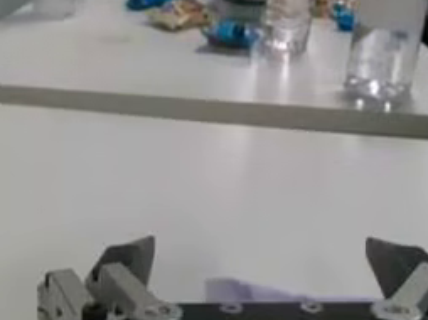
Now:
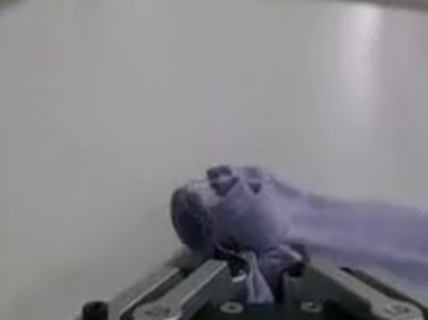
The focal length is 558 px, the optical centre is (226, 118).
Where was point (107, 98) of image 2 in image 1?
out of view
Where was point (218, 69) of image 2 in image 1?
[18, 273]
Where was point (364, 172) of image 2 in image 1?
out of view
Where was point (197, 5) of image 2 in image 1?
[16, 145]
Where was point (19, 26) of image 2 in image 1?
out of view
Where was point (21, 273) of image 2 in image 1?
out of view
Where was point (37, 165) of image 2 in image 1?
out of view
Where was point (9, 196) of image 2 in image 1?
out of view
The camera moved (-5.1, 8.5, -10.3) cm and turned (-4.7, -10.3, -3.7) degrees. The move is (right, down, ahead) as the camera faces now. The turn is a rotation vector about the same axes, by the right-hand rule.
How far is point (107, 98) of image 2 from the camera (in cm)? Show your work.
Match in image 1: out of view, so can't triangulate
Estimated depth: about 35.9 cm
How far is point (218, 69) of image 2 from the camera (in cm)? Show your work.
Match in image 1: (18, 273)
Lens distortion: small
Corrected for the turn = (18, 273) rotated by (4.7, 10.3, 3.7) degrees = (121, 209)
Disparity in y = 209 - 69 = 140 px
Pixels from centre = 209 - 118 = 91 px
Depth = (focal length * move down - pixels from centre * move ahead) / disparity = (558 * 8.5 - 91 * (-10.3)) / 140 = (4743 - (-937.3)) / 140 = 5680.3 / 140 = 40.6 cm
